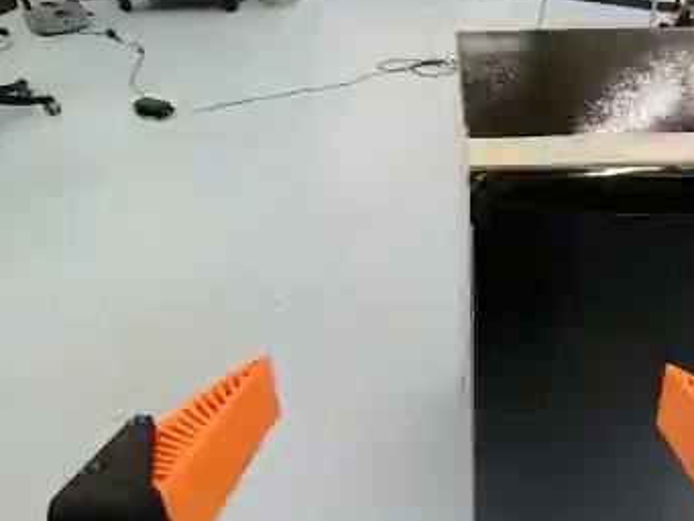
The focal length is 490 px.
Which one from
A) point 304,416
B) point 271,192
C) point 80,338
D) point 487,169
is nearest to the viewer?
point 487,169

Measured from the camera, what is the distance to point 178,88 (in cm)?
295.7

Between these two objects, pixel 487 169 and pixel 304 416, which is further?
pixel 304 416

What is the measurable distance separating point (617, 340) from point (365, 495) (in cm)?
70.6

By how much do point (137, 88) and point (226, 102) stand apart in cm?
59.9

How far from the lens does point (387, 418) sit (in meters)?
1.110

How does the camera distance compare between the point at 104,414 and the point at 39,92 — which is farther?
the point at 39,92

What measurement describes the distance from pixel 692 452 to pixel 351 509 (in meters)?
0.940

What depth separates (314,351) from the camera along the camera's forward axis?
4.286 feet

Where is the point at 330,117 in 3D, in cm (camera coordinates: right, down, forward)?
(-6.5, -69.2, 245.5)

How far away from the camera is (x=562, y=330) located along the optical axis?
0.442 meters

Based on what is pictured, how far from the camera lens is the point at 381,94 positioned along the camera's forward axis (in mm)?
2595

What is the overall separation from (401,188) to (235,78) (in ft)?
5.234

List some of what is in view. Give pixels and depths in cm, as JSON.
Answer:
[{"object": "fridge", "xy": [617, 308], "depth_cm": 41.1}, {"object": "floor", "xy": [310, 237], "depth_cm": 169.8}]

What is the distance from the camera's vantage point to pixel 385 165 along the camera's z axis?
2.014 metres

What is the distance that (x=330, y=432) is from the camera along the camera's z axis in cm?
111.3

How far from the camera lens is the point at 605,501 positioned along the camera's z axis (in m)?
0.657

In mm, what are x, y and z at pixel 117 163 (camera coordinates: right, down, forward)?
(-910, -396, 2304)
